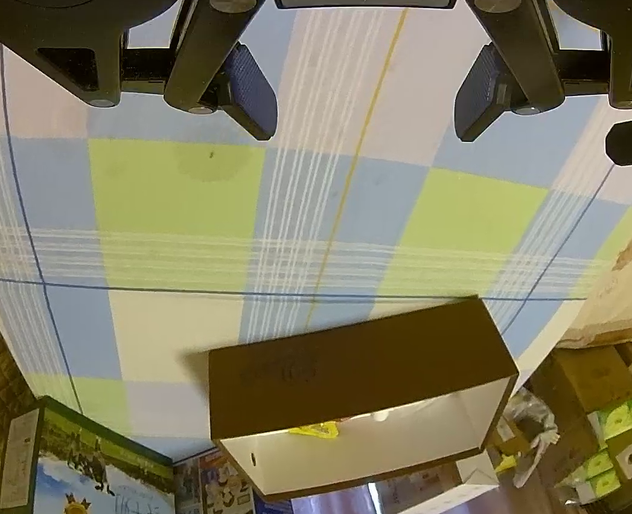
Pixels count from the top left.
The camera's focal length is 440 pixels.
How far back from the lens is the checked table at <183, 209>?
38 cm
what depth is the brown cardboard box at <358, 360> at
48 cm
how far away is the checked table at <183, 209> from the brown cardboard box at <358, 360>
25 cm
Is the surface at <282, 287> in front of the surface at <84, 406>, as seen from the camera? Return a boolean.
true
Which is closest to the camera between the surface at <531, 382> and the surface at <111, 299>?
the surface at <111, 299>
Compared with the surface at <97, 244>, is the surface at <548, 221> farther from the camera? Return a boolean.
true
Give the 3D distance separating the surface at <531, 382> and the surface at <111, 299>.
139 cm
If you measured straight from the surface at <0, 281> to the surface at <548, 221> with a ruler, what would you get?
61 cm
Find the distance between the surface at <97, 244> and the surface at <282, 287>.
19 cm
